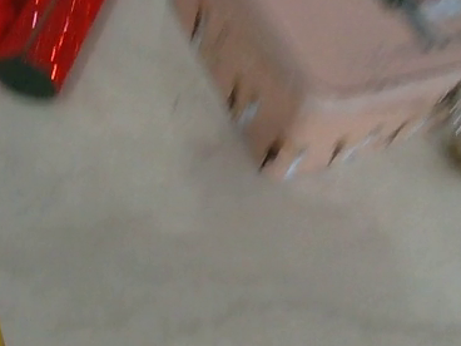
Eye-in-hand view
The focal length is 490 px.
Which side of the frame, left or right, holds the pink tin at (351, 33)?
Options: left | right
right

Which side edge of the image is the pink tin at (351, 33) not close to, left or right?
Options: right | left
left

